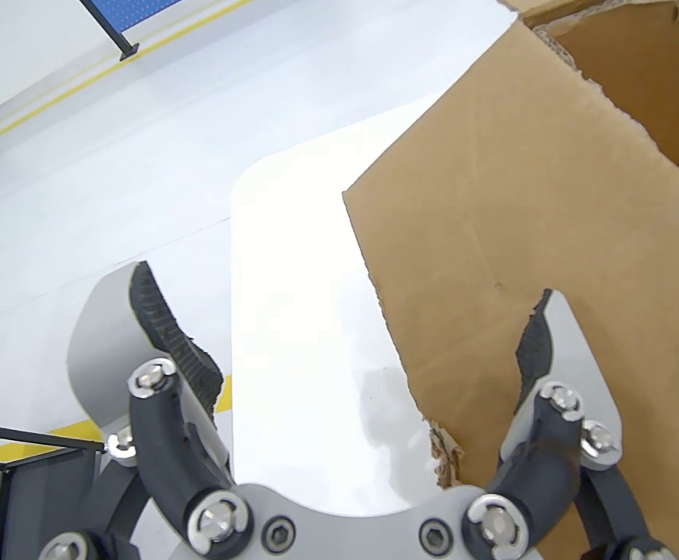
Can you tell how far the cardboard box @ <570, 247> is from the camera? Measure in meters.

0.121

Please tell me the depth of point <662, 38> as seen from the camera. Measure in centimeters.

16.8

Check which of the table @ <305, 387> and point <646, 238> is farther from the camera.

table @ <305, 387>

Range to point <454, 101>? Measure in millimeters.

171

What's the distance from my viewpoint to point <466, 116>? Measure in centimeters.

16.4

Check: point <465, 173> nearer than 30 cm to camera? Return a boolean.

True

